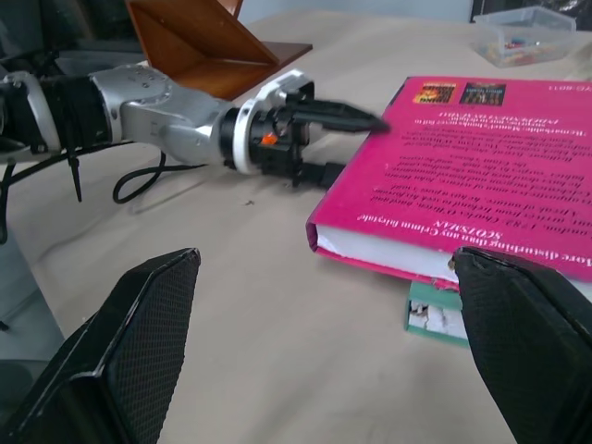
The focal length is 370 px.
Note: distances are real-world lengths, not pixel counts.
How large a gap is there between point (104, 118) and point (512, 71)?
491 mm

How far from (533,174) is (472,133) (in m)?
0.058

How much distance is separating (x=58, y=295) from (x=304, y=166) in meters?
0.228

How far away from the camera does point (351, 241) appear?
0.220 meters

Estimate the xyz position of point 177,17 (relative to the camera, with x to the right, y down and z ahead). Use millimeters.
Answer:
(-167, -295, 521)

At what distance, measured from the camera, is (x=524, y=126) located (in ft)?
0.845

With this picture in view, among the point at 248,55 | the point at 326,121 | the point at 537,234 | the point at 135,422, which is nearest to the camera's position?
the point at 135,422

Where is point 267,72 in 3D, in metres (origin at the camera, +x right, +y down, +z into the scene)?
(-0.039, -0.234, 0.570)

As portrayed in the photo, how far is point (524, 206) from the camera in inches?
7.90

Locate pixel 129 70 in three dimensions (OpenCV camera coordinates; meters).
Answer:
(-0.140, -0.129, 0.309)

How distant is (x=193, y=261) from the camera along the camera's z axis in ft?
0.324

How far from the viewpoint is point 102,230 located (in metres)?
0.336

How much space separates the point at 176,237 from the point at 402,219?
0.636 ft

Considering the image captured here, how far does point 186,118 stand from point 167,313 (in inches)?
9.98

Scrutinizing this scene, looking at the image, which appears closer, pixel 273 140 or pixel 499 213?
pixel 499 213

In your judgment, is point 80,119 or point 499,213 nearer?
point 499,213

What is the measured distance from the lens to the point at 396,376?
0.654ft

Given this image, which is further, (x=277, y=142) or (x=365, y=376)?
(x=277, y=142)

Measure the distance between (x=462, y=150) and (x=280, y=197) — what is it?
155 millimetres

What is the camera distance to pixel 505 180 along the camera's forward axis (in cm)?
22.0

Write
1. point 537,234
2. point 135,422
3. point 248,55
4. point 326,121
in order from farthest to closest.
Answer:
point 248,55 > point 326,121 > point 537,234 > point 135,422

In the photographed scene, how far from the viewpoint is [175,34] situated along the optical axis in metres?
0.582

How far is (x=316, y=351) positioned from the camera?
21.7 cm
